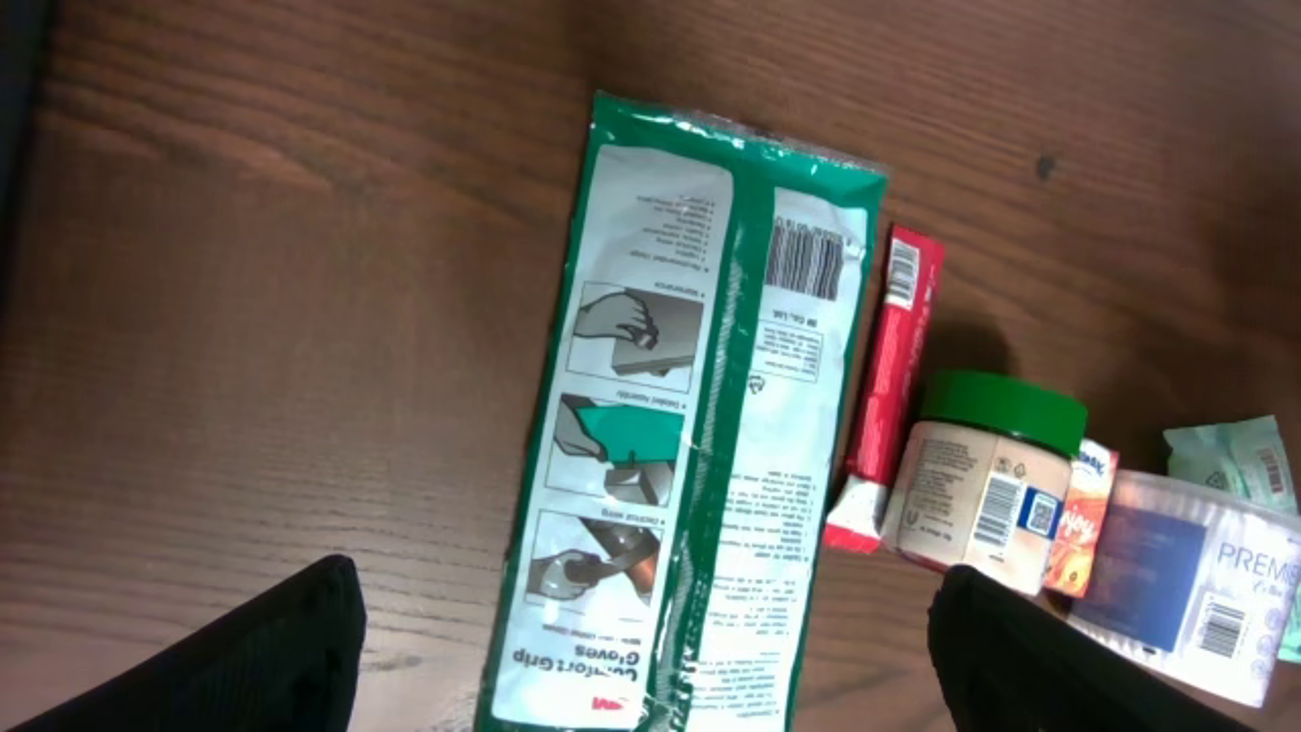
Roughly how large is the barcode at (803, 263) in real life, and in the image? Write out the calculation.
Actual span ≈ 3.0 cm
Endpoints: (797, 292), (813, 226)
Apparent span = √((813 - 797)² + (292 - 226)²) = 68 px
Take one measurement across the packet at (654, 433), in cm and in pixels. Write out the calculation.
Actual span ≈ 13.1 cm
Endpoints: (538, 411), (828, 467)
Apparent span = √((828 - 538)² + (467 - 411)²) = 295 px
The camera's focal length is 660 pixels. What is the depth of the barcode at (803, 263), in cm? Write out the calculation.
Depth = focal length × actual span / apparent span = 660 × 3.0 / 68 = 29.1 cm
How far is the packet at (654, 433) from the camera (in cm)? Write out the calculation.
Depth = focal length × actual span / apparent span = 660 × 13.1 / 295 = 29.3 cm
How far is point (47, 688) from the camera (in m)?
0.233
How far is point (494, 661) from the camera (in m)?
0.260
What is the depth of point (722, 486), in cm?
27.8
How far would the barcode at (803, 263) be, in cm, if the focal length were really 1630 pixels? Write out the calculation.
Depth = focal length × actual span / apparent span = 1630 × 3.0 / 68 = 71.9 cm
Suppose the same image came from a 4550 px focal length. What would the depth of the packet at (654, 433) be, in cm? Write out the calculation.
Depth = focal length × actual span / apparent span = 4550 × 13.1 / 295 = 202.1 cm
